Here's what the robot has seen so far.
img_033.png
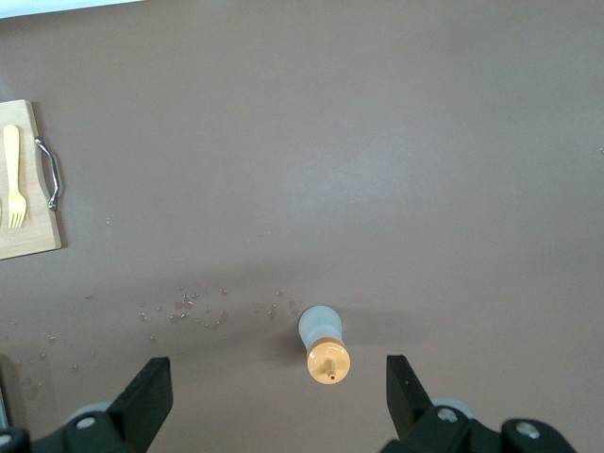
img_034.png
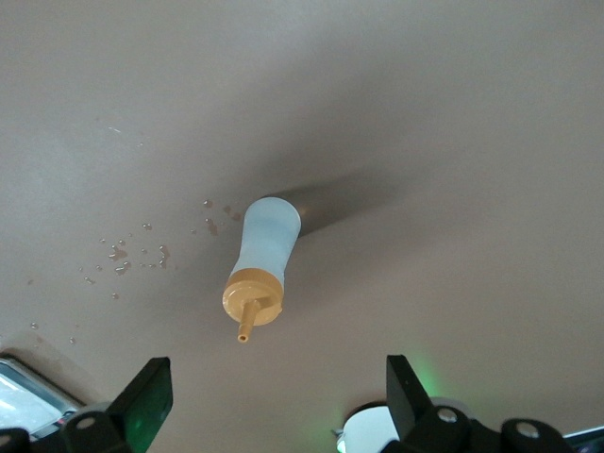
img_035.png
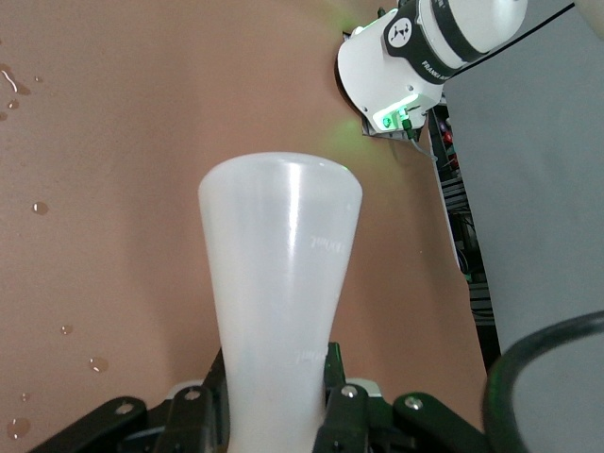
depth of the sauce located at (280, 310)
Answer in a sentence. Seen from the camera, the sauce located at (280, 310) lies at a depth of 12.8 centimeters.
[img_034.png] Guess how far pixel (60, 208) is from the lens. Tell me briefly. The camera is separated from pixel (60, 208) by 47.1 centimeters.
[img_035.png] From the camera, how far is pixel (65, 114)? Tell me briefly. Pixel (65, 114) sits 32.5 centimeters from the camera.
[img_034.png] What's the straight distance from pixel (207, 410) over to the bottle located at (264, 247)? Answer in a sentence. Pixel (207, 410) and the bottle located at (264, 247) sit about 44.7 centimeters from each other.
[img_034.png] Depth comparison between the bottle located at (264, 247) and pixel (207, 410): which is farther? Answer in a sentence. Of the bottle located at (264, 247) and pixel (207, 410), the more distant from the viewpoint is pixel (207, 410).
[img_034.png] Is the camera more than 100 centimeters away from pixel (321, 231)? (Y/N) N.
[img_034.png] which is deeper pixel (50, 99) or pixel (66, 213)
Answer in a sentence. Checking pixel (50, 99) against pixel (66, 213), the farther from the camera turns out to be pixel (66, 213).
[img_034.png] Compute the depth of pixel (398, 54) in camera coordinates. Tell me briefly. The distance between the lens and pixel (398, 54) is 36.3 centimeters.
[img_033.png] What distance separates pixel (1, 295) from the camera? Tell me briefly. Pixel (1, 295) has a depth from the camera of 59.2 centimeters.
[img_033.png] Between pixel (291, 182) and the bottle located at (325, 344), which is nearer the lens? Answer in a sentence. Of the bottle located at (325, 344) and pixel (291, 182), the one in front from the camera's view is the bottle located at (325, 344).
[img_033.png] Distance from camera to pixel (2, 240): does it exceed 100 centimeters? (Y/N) N.
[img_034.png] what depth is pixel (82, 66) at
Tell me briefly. The distance from the camera to pixel (82, 66) is 38.4 centimeters.
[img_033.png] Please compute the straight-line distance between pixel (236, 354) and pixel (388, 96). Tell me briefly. The distance from pixel (236, 354) to pixel (388, 96) is 49.3 centimeters.
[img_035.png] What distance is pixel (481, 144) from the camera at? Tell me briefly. The distance between the lens and pixel (481, 144) is 123.3 centimeters.
